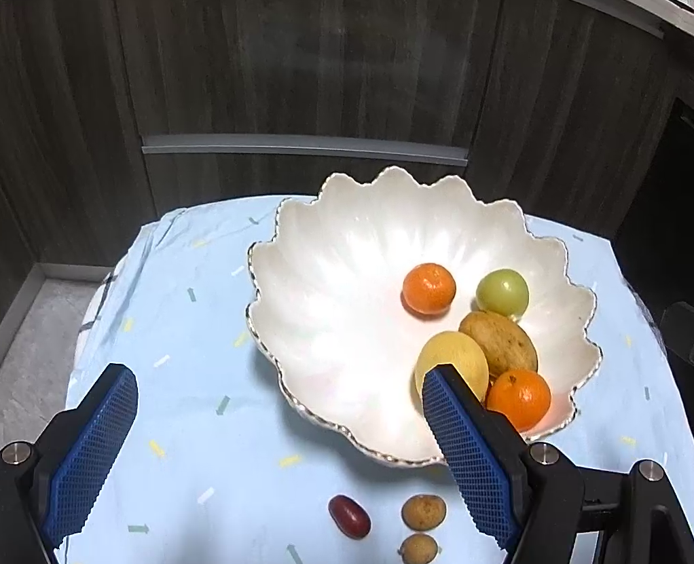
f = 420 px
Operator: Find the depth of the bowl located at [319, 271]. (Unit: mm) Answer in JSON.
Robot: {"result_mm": 366}
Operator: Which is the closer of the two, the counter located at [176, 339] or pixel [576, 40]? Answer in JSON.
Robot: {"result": "counter located at [176, 339]"}
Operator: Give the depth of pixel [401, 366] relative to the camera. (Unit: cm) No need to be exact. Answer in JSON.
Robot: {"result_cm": 33}
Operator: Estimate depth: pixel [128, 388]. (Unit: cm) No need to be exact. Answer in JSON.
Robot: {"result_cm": 10}
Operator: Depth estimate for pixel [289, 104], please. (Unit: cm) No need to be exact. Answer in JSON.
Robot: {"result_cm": 62}
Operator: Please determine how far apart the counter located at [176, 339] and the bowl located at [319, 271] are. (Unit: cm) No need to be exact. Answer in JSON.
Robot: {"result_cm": 14}
